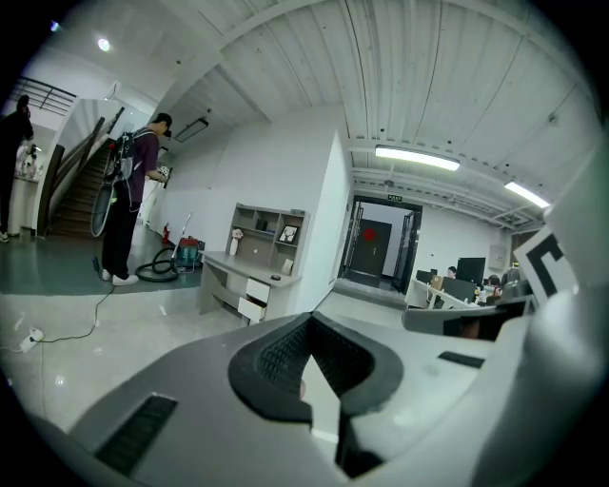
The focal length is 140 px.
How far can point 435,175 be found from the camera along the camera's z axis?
2062 mm

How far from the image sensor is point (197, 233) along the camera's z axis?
6.808ft

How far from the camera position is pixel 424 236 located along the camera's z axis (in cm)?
307.2

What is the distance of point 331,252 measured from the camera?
7.791ft

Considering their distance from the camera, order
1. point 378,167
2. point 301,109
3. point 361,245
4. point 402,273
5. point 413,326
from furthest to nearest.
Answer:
point 361,245 → point 402,273 → point 378,167 → point 301,109 → point 413,326

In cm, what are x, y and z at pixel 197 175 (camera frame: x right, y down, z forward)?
(-219.4, -134.6, 231.7)

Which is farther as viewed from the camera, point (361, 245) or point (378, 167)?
point (361, 245)

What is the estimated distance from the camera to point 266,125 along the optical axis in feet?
5.790

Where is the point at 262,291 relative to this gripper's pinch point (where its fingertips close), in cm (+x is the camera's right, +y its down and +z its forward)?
(-33.9, 30.6, 89.2)

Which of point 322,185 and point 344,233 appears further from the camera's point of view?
point 344,233

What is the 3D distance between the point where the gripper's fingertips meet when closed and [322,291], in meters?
2.380

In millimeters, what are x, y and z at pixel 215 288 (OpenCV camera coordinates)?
(-1040, 523, 1434)

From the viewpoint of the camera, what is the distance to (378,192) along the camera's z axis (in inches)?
127.41

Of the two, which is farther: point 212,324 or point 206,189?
point 206,189

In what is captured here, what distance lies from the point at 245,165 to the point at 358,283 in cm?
358.0

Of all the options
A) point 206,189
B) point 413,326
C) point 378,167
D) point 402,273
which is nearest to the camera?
point 413,326

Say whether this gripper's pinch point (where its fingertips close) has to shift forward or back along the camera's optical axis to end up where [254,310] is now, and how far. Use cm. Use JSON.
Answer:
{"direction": "forward", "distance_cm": 84.0}

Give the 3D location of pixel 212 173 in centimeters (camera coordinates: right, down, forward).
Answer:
(-164.5, -120.5, 210.4)

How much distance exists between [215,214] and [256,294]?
157.2 cm

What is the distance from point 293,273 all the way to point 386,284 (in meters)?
3.657

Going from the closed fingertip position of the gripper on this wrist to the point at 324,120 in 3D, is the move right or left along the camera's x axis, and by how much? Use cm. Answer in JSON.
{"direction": "right", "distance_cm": 20.6}

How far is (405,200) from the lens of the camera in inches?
116.94

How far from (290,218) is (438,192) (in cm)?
350.9

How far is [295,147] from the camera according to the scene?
1.523m

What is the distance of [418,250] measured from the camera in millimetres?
3108

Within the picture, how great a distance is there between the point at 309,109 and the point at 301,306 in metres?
2.506

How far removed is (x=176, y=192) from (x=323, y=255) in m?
3.629
